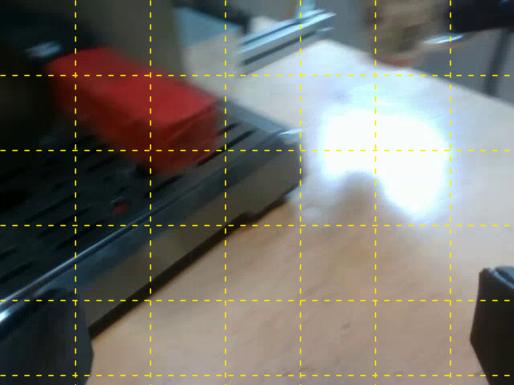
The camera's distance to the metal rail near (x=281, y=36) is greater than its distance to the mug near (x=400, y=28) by 236 mm.
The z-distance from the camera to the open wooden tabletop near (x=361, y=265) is 354 mm.
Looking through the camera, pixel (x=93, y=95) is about 132 mm away.
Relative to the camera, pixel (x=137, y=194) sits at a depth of 311 mm.
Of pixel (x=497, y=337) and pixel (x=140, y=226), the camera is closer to pixel (x=497, y=337).
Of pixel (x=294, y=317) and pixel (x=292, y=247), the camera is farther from pixel (x=292, y=247).
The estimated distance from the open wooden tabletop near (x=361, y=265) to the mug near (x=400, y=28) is 189 mm.
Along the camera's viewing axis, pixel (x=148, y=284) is 326 mm out.
